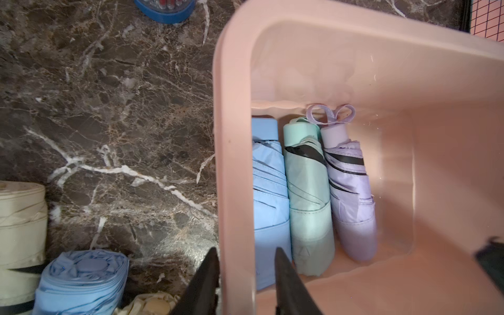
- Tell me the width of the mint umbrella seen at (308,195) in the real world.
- 1.8 inches
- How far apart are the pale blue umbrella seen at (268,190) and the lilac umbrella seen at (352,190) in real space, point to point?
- 3.9 inches
